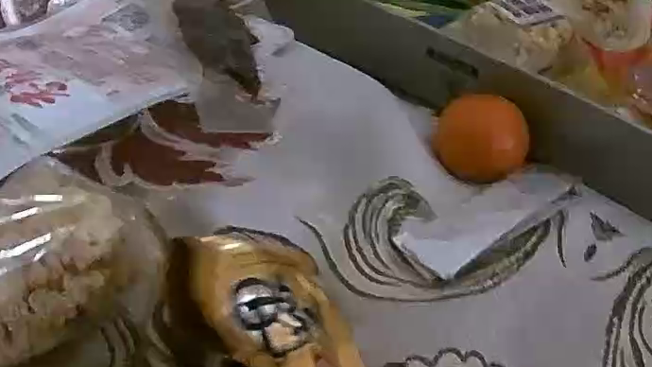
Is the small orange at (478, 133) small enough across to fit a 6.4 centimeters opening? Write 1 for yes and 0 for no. 1
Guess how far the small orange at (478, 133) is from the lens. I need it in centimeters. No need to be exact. 24 centimeters
